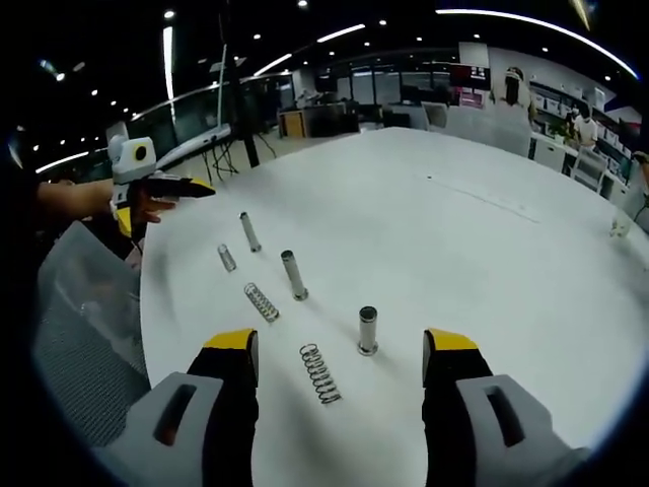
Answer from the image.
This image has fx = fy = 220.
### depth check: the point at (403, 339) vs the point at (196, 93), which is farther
The point at (196, 93).

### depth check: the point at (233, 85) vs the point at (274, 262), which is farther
The point at (233, 85).

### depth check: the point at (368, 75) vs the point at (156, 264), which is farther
The point at (368, 75).

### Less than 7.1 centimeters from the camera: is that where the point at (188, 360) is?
No.

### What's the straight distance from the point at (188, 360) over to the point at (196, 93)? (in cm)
~630.8 centimeters.

